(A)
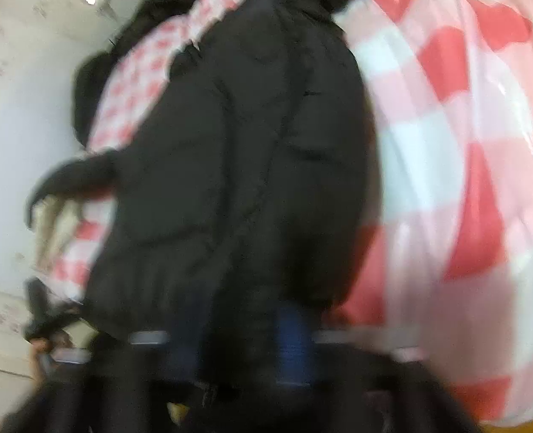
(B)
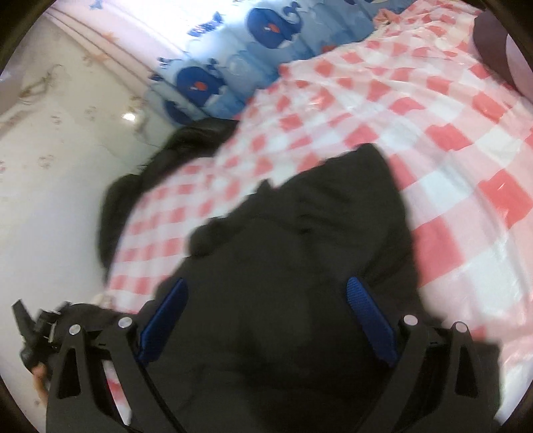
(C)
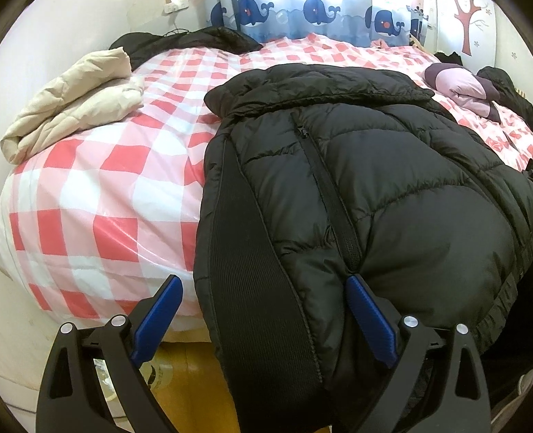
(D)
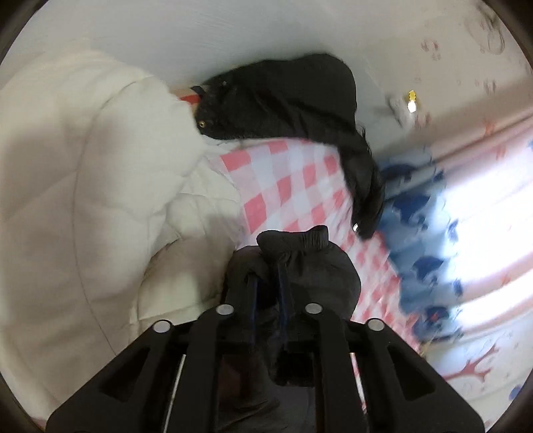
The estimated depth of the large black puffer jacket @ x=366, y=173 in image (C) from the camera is 17 cm.
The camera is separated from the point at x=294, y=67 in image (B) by 54 cm.
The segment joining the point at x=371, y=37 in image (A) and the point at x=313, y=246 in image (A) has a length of 19 cm.
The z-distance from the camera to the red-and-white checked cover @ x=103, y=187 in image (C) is 19 cm.
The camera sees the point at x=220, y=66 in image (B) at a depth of 67 cm.
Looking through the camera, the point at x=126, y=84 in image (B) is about 65 cm away.
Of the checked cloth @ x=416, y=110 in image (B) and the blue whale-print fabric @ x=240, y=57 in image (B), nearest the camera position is the checked cloth.
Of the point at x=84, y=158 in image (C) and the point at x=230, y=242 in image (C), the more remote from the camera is the point at x=84, y=158 in image (C).
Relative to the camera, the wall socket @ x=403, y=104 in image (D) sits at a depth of 68 cm.
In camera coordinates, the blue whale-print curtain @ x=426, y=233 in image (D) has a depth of 83 cm.
